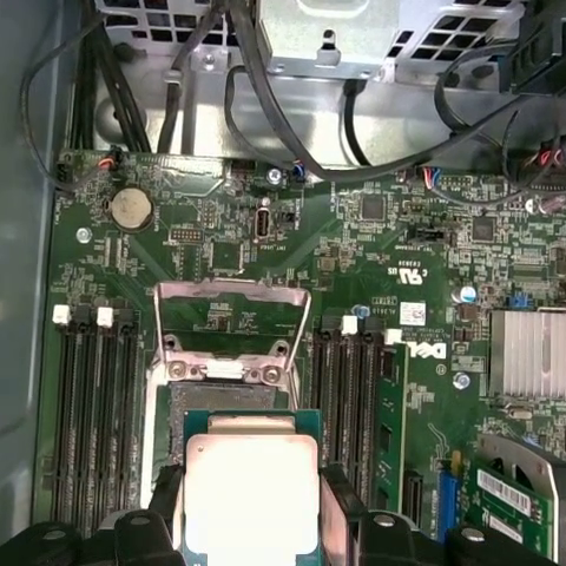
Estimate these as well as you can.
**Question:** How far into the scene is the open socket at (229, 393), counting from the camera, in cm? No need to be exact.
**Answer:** The camera is separated from the open socket at (229, 393) by 23 cm.

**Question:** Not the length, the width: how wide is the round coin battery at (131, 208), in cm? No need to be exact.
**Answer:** The breadth of the round coin battery at (131, 208) is about 2 cm.

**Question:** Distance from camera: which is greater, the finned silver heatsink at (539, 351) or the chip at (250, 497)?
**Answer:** In this photo, of the finned silver heatsink at (539, 351) and the chip at (250, 497), the more distant one is the finned silver heatsink.

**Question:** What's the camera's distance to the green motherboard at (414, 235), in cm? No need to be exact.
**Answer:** Looking through the camera, the green motherboard at (414, 235) is about 24 cm away.

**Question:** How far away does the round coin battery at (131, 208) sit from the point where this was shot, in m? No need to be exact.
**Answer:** The depth of the round coin battery at (131, 208) is 0.23 m.

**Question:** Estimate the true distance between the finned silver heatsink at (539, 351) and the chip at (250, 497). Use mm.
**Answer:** The distance separating the finned silver heatsink at (539, 351) and the chip at (250, 497) is roughly 170 mm.

